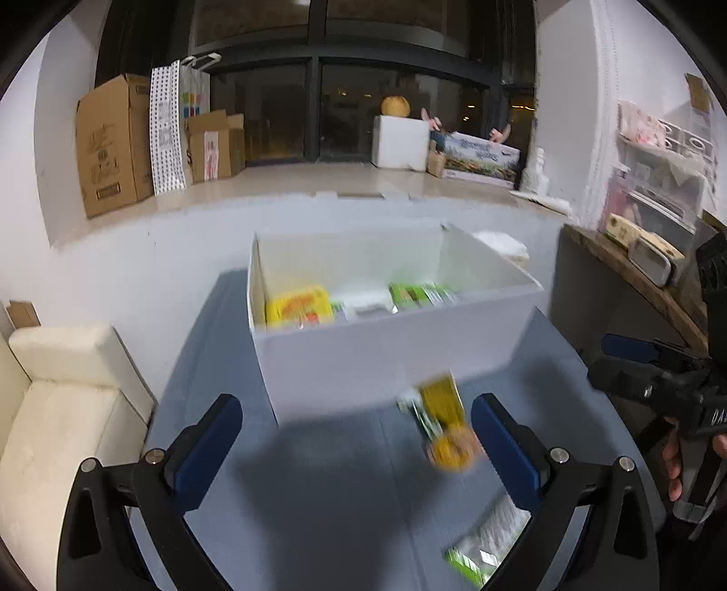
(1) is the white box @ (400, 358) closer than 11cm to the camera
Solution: No.
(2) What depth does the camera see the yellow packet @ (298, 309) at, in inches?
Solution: Around 13.8in.
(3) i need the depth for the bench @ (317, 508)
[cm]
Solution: About 18.6cm from the camera.
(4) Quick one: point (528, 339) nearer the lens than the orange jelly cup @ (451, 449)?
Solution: No.
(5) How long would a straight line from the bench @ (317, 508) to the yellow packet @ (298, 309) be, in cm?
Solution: About 23.7cm apart.
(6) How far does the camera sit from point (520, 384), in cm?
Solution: Roughly 29.8cm from the viewpoint.
